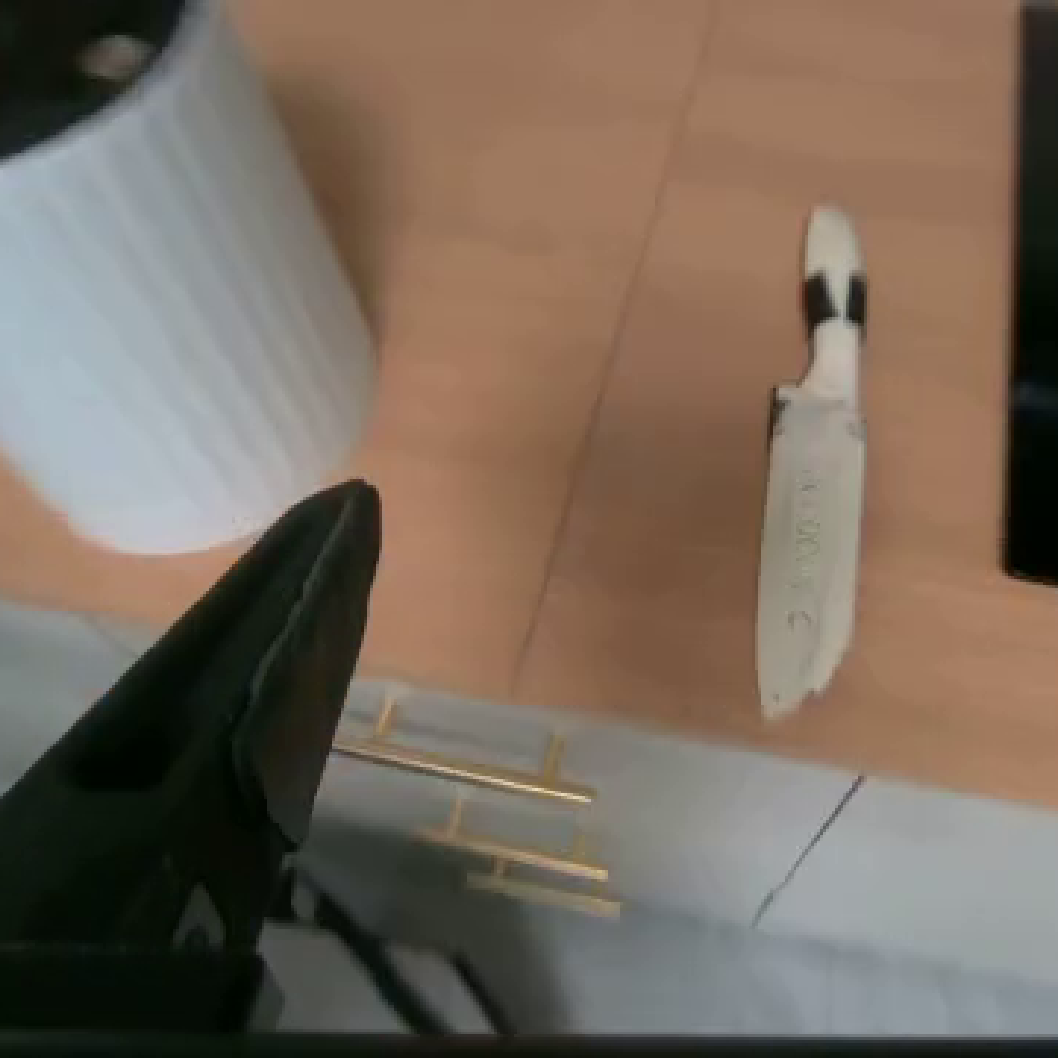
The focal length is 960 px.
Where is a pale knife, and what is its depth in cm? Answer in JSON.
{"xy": [809, 483], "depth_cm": 42.9}
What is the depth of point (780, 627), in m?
0.40
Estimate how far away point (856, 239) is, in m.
0.50
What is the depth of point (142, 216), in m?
0.29
